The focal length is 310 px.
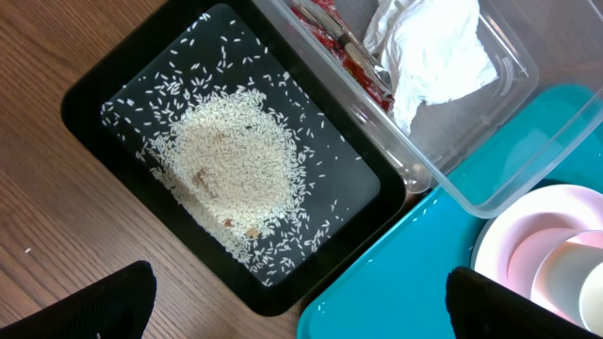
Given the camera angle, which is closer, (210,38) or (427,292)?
(210,38)

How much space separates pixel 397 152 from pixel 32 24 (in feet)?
1.21

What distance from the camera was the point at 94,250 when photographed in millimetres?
308

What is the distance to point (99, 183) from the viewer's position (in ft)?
0.99

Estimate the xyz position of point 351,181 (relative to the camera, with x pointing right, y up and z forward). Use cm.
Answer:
(5.1, -1.1, 32.3)

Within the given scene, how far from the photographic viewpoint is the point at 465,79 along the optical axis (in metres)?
0.31

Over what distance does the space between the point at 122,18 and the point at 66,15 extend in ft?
0.16

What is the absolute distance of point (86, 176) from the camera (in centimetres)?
29.9

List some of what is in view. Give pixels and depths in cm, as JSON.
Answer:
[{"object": "red wrapper", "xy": [339, 47], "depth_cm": 27.6}, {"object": "tub", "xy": [443, 179], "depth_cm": 27.1}, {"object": "plate", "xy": [528, 234], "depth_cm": 33.3}, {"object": "black tray", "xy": [103, 85], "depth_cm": 27.6}]

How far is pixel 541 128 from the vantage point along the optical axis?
0.34 m

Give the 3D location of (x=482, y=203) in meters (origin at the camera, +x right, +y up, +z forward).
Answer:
(0.199, -0.037, 0.337)

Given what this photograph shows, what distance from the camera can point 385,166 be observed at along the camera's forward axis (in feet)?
1.03

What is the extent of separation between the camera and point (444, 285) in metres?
0.34

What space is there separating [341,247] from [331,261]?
0.059ft

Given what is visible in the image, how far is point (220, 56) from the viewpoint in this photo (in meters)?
0.30

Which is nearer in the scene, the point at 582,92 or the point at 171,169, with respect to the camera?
the point at 171,169

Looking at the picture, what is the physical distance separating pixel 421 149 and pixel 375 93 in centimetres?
8.9
